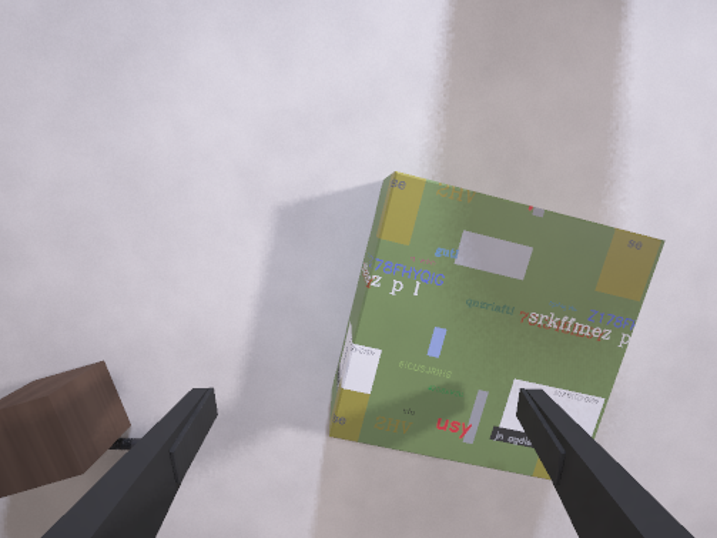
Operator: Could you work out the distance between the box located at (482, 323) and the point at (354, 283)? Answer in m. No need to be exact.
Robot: 0.06 meters
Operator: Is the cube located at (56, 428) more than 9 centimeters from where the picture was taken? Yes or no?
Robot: yes
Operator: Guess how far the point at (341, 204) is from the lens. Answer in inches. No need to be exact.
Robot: 7 inches
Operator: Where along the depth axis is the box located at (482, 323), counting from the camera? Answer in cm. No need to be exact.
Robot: 14 centimeters
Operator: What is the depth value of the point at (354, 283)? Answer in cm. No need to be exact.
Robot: 17 centimeters
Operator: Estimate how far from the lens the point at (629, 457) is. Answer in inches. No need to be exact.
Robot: 8 inches
